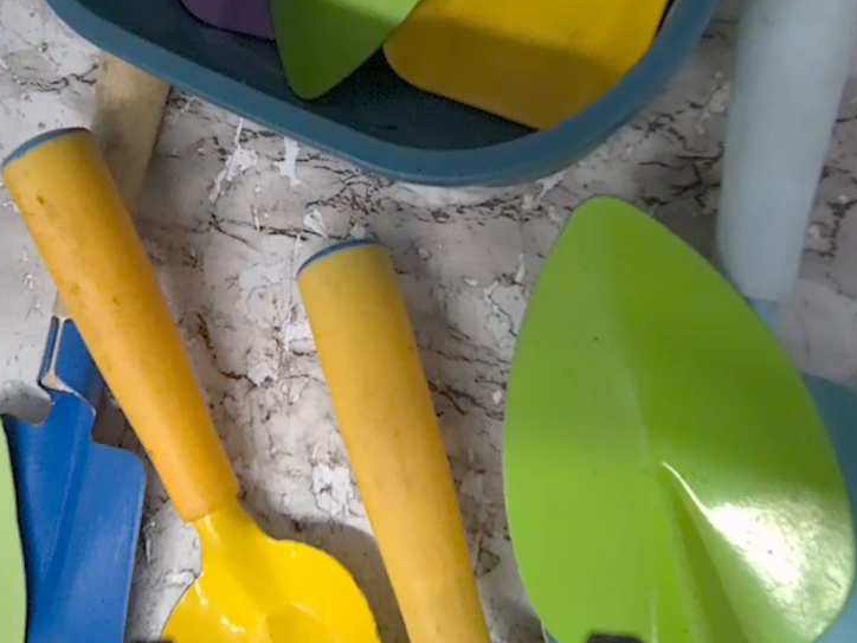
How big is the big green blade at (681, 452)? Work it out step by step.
True span ≈ 8.0 cm
Edges: (566, 641), (762, 322)
Apparent span = √((762 − 566)² + (641 − 322)²) = 374 px
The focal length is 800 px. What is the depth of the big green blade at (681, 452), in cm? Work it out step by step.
Distance = focal length × true span ÷ apparent span = 800 × 8.0 ÷ 374 = 17.1 cm
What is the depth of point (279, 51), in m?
0.23
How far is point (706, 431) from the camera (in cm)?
17.5
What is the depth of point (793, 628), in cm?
17.1
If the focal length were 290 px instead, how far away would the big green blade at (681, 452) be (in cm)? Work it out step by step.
Distance = focal length × true span ÷ apparent span = 290 × 8.0 ÷ 374 = 6.2 cm
